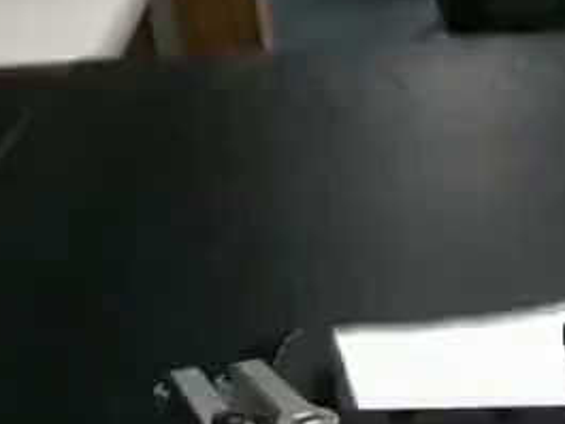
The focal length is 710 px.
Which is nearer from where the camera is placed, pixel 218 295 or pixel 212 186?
pixel 218 295

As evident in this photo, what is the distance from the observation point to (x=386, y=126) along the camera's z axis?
0.51 meters

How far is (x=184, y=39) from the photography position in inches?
49.91

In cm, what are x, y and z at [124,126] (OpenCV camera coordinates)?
(-11.4, -6.4, 54.7)

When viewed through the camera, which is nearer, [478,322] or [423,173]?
[478,322]

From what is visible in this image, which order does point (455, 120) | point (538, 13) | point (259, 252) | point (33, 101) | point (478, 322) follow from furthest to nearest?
point (538, 13) > point (33, 101) > point (455, 120) > point (259, 252) > point (478, 322)

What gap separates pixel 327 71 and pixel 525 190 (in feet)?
0.75

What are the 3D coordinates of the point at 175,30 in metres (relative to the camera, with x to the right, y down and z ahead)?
(-0.178, -0.314, 1.251)

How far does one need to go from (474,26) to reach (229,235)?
1.44m

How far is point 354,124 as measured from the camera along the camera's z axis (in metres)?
0.52

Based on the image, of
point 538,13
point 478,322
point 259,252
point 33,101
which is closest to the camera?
point 478,322

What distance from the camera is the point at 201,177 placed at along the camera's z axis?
48.2cm

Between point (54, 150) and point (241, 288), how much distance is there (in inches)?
8.46

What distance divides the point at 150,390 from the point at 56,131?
10.92 inches

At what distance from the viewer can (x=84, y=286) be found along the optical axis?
0.41 m

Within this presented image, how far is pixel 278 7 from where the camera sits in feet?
10.50

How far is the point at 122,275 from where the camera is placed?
16.11 inches

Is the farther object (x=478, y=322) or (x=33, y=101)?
(x=33, y=101)

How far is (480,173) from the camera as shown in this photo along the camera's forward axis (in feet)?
1.47

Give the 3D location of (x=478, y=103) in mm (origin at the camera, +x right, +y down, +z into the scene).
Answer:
(151, -84, 523)

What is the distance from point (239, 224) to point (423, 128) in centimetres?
15.7

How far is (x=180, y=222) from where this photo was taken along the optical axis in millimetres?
442
